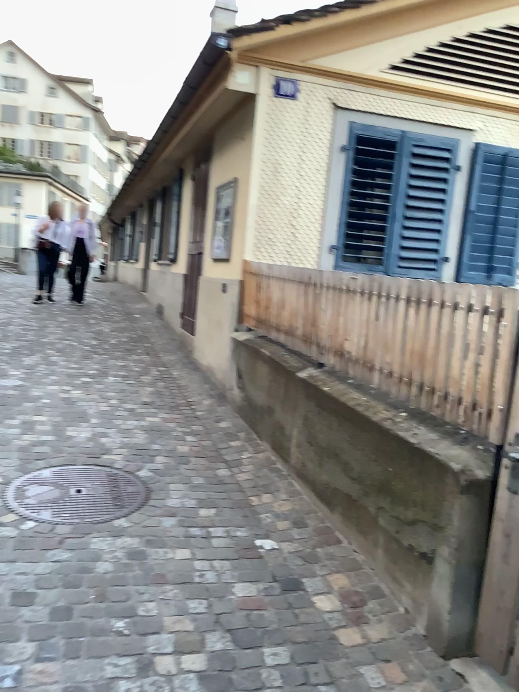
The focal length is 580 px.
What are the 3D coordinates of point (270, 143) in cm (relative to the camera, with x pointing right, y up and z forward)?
(10, 167, 493)

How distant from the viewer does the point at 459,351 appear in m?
2.25

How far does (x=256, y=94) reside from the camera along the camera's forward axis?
16.1ft

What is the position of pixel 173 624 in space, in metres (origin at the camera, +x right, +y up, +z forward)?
(-0.31, -1.04, 2.09)

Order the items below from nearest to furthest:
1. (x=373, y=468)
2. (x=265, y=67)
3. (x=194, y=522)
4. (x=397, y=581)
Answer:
1. (x=397, y=581)
2. (x=373, y=468)
3. (x=194, y=522)
4. (x=265, y=67)

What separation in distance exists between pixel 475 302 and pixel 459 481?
66 centimetres

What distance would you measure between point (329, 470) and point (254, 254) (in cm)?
233

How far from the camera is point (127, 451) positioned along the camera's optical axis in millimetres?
3697

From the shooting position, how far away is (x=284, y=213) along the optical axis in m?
4.96

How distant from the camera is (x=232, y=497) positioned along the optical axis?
3.20 m

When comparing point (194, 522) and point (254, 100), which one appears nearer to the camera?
point (194, 522)

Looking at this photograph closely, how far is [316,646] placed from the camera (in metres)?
2.07

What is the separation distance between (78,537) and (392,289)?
1.84 meters

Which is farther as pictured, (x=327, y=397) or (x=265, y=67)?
(x=265, y=67)

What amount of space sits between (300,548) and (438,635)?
0.75 metres

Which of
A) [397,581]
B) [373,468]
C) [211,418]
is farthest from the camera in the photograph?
[211,418]

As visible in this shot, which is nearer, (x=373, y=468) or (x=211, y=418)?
(x=373, y=468)

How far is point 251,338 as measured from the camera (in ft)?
15.1

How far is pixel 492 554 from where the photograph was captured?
2.04 meters

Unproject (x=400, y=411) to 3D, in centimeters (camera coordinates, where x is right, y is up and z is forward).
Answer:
(65, -33, 264)

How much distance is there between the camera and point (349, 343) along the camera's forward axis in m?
3.16

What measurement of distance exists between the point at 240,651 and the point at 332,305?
6.33 feet

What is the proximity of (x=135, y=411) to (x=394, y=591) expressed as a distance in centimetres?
267
